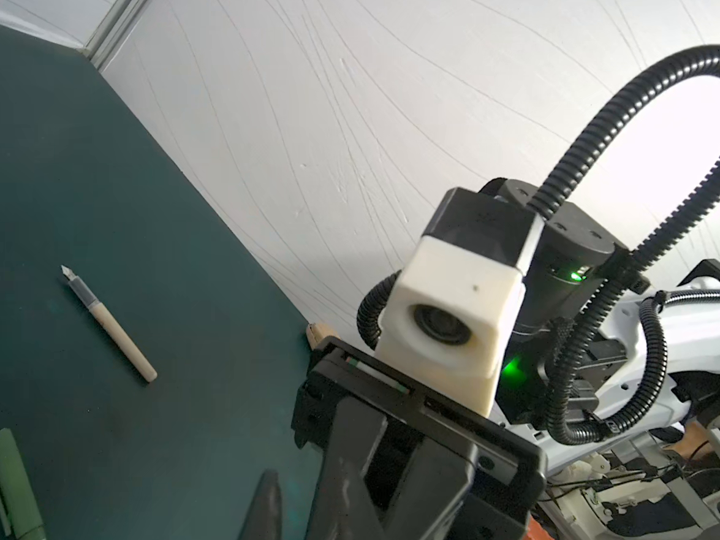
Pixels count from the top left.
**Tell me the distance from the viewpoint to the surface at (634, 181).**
0.680m.

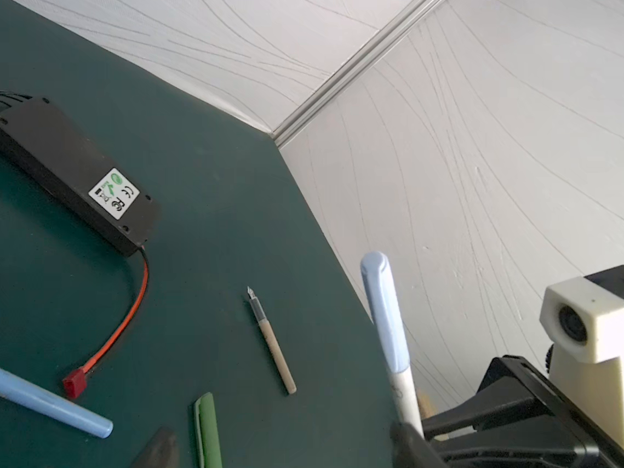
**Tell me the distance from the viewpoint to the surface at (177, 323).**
0.333m.

